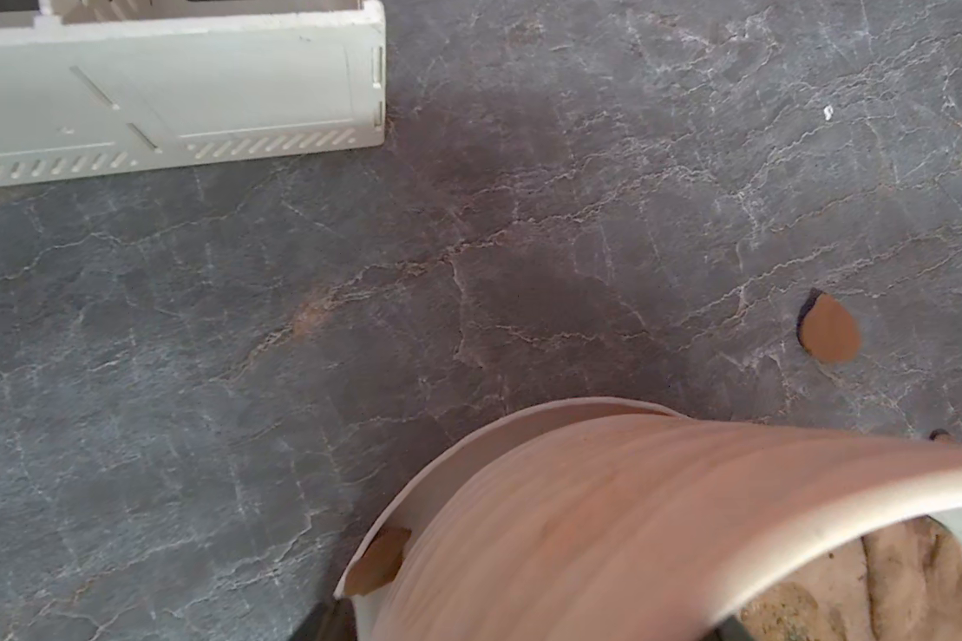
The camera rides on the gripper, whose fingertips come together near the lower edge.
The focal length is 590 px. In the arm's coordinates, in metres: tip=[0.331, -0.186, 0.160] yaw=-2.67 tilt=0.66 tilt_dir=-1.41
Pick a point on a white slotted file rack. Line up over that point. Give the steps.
White slotted file rack: pixel (35, 82)
Going straight down, the gripper lands at: (518, 624)
Offset right in the picture ≈ -0.119 m
Offset up in the picture ≈ 0.113 m
Picture right, in the arm's axes = (cos(yaw), sin(yaw)) = (cos(-2.67), sin(-2.67)) = (-0.891, -0.454)
Picture up, in the arm's axes = (-sin(yaw), cos(yaw)) = (0.454, -0.891)
Move = offset right · picture right + offset up · picture up = -0.119 · (-0.891, -0.454) + 0.113 · (0.454, -0.891) = (0.157, -0.047) m
Goal = tip + move = (0.331, -0.186) + (0.157, -0.047) = (0.488, -0.233) m
Distance to move = √(0.157² + (-0.047)²) = 0.164 m
Lined up before moving (within 0.02 m)? 0.164 ≥ 0.02, so no
